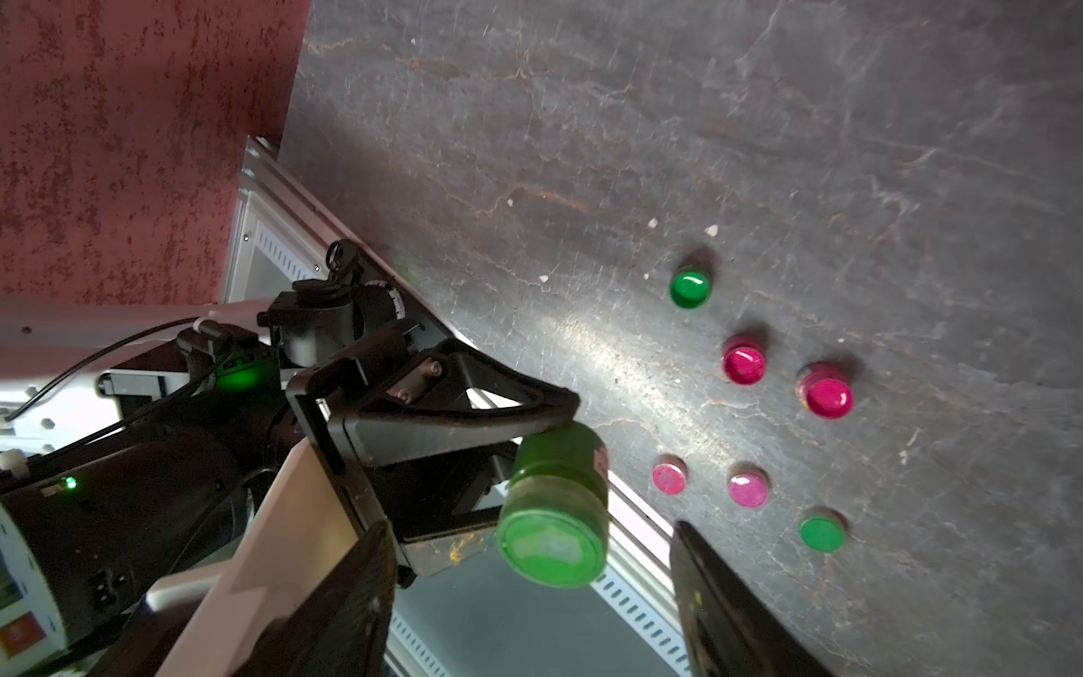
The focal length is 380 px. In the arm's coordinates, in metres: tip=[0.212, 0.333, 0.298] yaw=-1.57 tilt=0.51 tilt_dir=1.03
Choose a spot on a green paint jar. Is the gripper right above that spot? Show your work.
Green paint jar: pixel (554, 513)
Going straight down, the gripper lands at: (556, 516)
Gap right in the picture ~ 0.000 m
Gap up in the picture ~ 0.001 m
Picture right, in the arm's axes = (cos(yaw), sin(yaw)) = (cos(-1.57), sin(-1.57)) = (0.001, -1.000)
Picture up, in the arm's axes = (-sin(yaw), cos(yaw)) = (1.000, 0.001)
Move = gap right * picture right + gap up * picture up = 0.000 * (0.001, -1.000) + 0.001 * (1.000, 0.001) = (0.001, 0.000) m
New position = tip + move = (0.212, 0.333) + (0.001, 0.000) = (0.213, 0.333) m
Distance to move = sqrt(0.001**2 + 0.000**2) = 0.001 m
Lined up (within 0.02 m)? 0.001 < 0.02, so yes
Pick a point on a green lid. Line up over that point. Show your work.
Green lid: pixel (690, 288)
Going straight down, the gripper lands at: (556, 516)
Gap right in the picture ~ 0.015 m
Gap up in the picture ~ 0.038 m
Picture right, in the arm's axes = (cos(yaw), sin(yaw)) = (cos(-1.57), sin(-1.57)) = (0.001, -1.000)
Picture up, in the arm's axes = (-sin(yaw), cos(yaw)) = (1.000, 0.001)
Move = gap right * picture right + gap up * picture up = 0.015 * (0.001, -1.000) + 0.038 * (1.000, 0.001) = (0.038, -0.015) m
New position = tip + move = (0.212, 0.333) + (0.038, -0.015) = (0.250, 0.318) m
Distance to move = sqrt(0.038**2 + (-0.015)**2) = 0.041 m
Lined up to begin with (within 0.02 m)? 0.041 >= 0.02, so no
